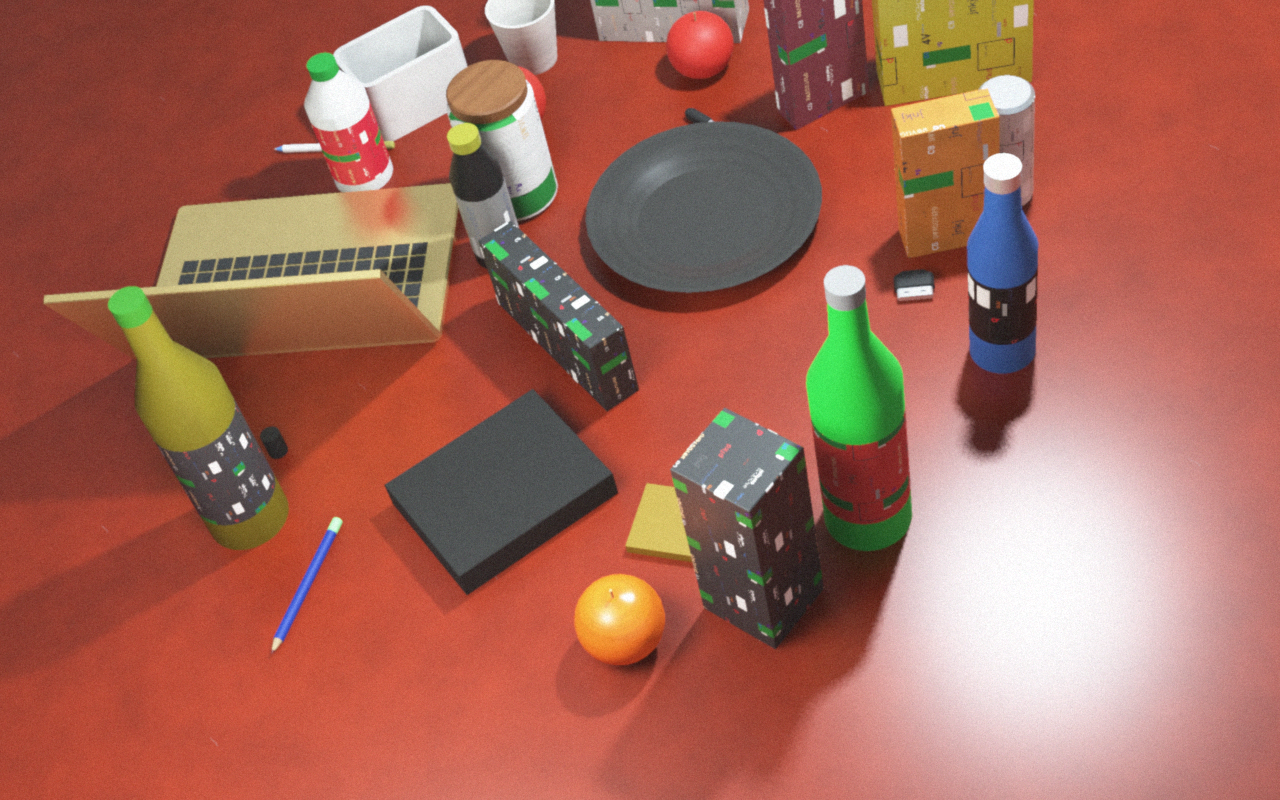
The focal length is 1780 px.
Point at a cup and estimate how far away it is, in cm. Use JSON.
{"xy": [525, 32], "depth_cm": 192.0}
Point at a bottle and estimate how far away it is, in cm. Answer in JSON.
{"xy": [1002, 274], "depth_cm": 151.1}
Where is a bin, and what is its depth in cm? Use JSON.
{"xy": [405, 69], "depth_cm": 189.4}
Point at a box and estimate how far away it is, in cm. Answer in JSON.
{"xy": [560, 315], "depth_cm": 161.7}
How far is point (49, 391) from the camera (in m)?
1.789
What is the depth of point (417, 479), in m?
1.603
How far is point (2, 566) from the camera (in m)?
1.656
